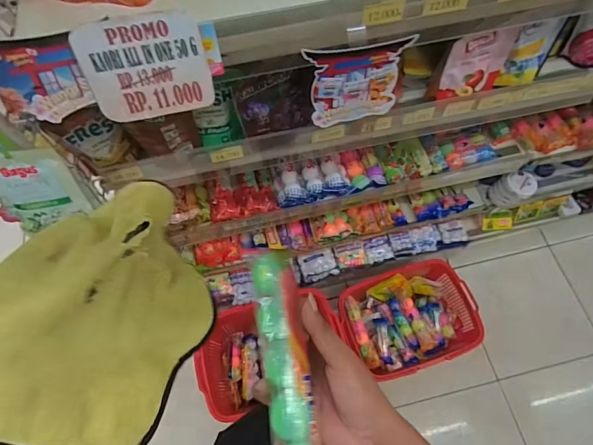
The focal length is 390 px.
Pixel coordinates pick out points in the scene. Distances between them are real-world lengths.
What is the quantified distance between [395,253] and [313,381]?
100.0cm

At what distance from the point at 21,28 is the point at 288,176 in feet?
1.652

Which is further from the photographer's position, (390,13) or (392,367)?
(392,367)

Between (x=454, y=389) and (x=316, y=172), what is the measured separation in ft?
3.088

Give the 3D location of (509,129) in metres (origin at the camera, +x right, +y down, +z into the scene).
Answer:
(0.508, -0.223, 0.926)

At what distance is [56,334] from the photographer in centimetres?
25.9

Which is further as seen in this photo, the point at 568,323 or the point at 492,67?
the point at 568,323

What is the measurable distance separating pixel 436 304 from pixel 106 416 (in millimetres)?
1146

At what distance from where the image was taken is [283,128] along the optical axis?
633 millimetres

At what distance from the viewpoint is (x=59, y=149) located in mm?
587

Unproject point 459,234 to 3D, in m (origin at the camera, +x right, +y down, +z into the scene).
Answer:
(0.549, 0.040, 1.306)

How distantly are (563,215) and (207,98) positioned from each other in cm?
139.2

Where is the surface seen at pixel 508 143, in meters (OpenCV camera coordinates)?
(0.514, -0.192, 0.943)

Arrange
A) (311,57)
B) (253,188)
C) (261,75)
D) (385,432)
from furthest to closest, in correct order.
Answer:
(253,188)
(261,75)
(311,57)
(385,432)

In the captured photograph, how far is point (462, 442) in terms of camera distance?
1.234m

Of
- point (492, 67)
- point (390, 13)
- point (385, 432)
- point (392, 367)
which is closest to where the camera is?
point (385, 432)

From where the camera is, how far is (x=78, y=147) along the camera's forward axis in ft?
1.856

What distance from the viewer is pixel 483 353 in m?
1.290

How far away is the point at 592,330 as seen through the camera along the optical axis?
1.350m

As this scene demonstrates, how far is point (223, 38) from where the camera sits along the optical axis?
1.453 ft

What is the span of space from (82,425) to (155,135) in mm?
411

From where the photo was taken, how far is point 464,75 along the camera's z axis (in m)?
0.621

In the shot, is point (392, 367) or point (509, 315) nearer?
point (392, 367)
